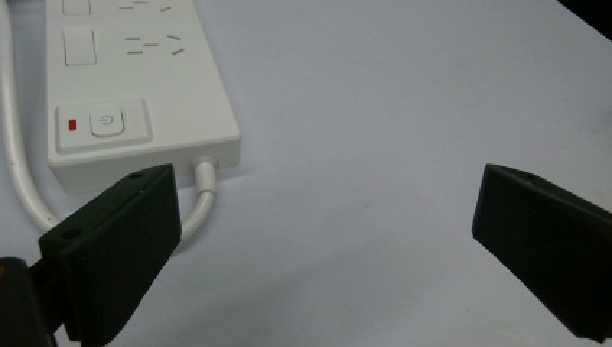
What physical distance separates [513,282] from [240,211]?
0.541 feet

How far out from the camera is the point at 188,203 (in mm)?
161

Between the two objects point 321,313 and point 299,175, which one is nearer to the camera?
point 321,313

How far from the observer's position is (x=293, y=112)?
21.6cm

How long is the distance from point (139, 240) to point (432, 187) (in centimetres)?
18.5

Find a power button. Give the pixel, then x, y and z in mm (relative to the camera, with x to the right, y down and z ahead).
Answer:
(106, 123), at (-93, -23, 145)

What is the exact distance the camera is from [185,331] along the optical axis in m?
0.130

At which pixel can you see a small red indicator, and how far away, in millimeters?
(72, 125), 141 millimeters

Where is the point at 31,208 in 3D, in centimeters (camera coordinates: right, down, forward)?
(-12.0, 1.5, 13.5)

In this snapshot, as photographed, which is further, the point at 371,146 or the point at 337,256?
the point at 371,146

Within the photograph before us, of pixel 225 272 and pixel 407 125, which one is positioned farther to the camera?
pixel 407 125

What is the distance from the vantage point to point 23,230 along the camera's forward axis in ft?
0.446

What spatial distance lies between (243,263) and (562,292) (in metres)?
0.121

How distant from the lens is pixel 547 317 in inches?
6.99

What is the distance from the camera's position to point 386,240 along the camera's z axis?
17.8cm

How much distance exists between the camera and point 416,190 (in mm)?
205

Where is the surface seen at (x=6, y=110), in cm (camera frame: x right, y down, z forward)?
(-14.4, -3.0, 15.0)

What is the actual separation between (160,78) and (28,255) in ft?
0.336

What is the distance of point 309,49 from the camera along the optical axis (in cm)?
26.0
